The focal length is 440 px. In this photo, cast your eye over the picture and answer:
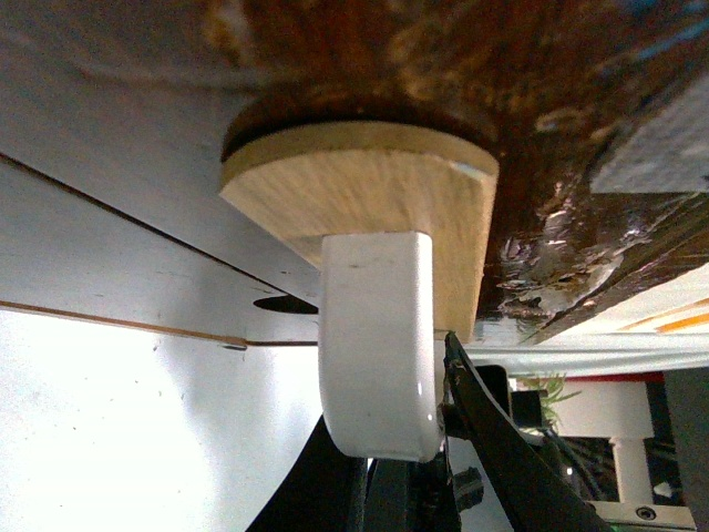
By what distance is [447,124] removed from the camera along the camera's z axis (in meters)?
0.043

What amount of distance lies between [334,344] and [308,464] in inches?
0.79

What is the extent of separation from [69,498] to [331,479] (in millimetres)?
177

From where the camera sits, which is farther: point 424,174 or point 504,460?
point 504,460

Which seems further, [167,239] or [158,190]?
[167,239]

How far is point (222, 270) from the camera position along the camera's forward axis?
0.339 ft

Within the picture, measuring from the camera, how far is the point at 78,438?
18.6 cm

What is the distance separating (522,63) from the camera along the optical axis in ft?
0.113

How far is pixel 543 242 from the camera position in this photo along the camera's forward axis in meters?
0.076

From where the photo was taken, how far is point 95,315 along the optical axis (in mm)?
175

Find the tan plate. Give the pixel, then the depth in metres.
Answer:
[367, 201], 0.052 metres

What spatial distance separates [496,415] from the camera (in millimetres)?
81

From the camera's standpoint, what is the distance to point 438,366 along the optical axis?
0.308 feet

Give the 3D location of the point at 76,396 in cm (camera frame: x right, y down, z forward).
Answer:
(-11.8, 5.3, 18.7)

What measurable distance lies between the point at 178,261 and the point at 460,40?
0.080 meters

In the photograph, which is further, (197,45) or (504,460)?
(504,460)

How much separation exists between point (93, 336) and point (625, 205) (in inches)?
8.18

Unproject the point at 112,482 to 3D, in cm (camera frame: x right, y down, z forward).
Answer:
(-11.2, 9.8, 20.3)
